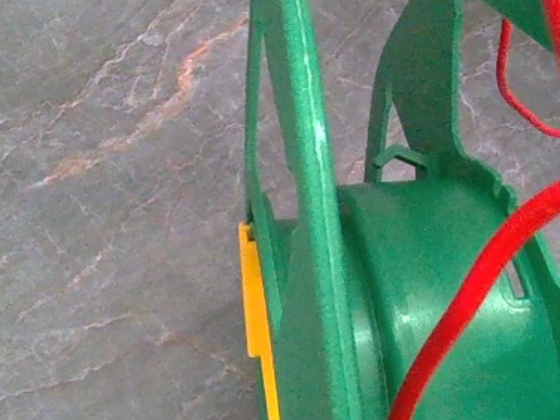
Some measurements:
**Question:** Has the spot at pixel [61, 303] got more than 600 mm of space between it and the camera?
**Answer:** Nope.

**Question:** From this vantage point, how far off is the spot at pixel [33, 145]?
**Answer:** 320 mm.

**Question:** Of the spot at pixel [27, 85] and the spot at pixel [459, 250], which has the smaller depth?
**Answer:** The spot at pixel [459, 250].

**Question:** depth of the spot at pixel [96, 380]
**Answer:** 299 mm.

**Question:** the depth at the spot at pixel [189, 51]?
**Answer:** 337 mm.

